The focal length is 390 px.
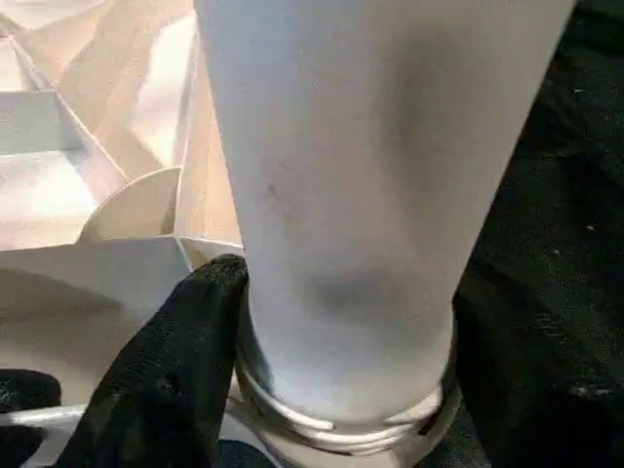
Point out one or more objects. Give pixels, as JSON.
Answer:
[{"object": "leg", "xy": [360, 196]}]

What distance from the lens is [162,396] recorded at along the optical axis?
0.062 meters

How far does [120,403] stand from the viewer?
5.9 centimetres
